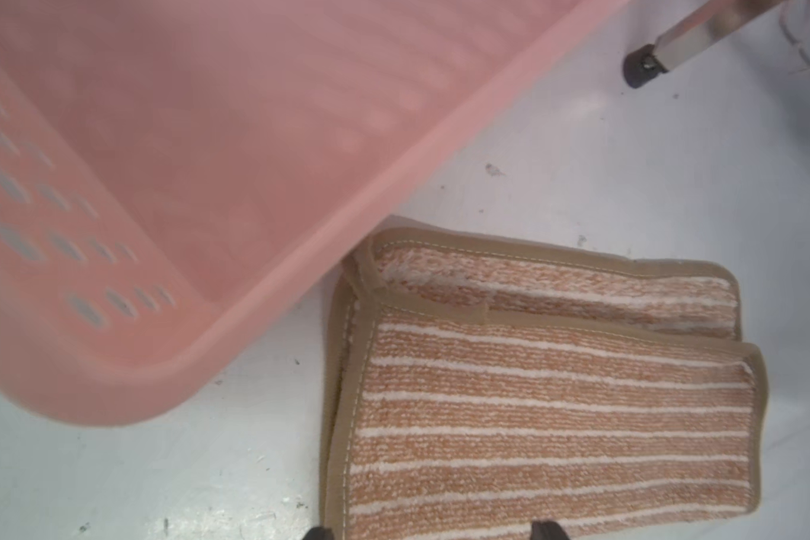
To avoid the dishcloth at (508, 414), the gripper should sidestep left.
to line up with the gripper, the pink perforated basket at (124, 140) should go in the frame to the right.
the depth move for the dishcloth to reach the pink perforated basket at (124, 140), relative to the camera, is closer
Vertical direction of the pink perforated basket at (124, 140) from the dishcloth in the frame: up
